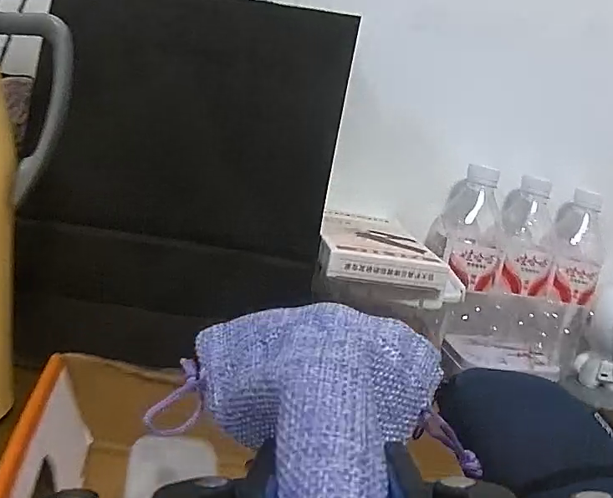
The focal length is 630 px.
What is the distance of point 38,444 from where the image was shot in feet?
0.978

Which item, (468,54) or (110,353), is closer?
(110,353)

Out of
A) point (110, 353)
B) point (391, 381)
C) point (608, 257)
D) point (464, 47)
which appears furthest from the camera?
point (608, 257)

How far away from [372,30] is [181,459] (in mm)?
460

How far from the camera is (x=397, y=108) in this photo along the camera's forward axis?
61.1 centimetres

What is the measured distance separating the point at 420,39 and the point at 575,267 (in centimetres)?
28.6

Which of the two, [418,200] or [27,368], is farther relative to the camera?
[418,200]

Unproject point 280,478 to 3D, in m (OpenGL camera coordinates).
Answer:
(-0.005, -0.045, -0.116)

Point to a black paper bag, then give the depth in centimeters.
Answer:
[181,179], 49.4 centimeters

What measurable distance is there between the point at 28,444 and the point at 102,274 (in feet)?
0.761

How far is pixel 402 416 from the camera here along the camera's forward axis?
6.04 inches

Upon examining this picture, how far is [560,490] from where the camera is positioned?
172mm

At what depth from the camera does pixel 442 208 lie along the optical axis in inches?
25.23

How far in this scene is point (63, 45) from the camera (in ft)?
1.206

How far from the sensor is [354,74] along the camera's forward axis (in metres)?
0.599

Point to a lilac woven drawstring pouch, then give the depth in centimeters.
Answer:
(319,403), 13.8 centimeters

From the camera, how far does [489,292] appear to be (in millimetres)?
608

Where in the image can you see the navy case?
[541,437]

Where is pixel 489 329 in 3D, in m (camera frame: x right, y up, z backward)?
(0.188, -0.081, -0.618)

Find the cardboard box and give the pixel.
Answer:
[38, 454]

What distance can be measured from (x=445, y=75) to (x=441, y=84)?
0.011m
